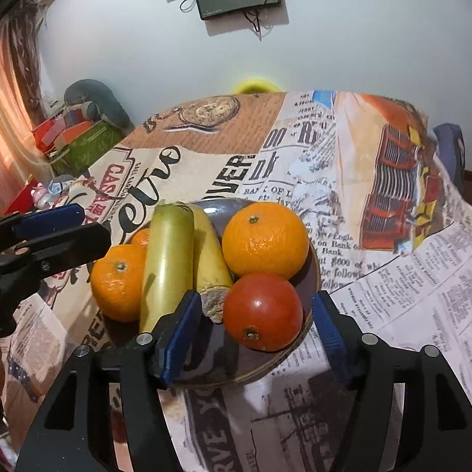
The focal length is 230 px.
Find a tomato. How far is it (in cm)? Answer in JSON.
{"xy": [262, 307], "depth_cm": 11.8}
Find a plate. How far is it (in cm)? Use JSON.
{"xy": [218, 361], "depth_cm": 13.4}
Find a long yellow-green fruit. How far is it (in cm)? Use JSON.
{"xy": [167, 279], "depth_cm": 13.5}
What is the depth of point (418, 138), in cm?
28.1
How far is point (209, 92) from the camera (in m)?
1.045
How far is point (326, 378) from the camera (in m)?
0.124
